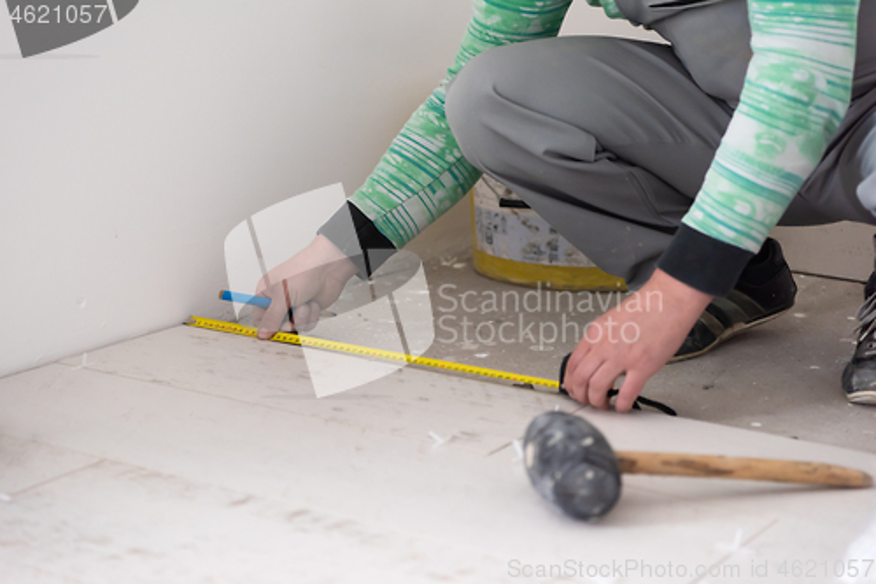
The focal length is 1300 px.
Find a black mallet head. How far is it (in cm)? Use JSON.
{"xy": [572, 465], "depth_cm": 119.7}
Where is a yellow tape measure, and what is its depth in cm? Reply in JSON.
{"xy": [372, 351], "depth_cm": 169.1}
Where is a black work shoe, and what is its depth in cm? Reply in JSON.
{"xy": [743, 302], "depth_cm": 174.5}
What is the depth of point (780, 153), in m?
1.331
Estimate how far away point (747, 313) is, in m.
1.747
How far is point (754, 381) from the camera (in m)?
1.636
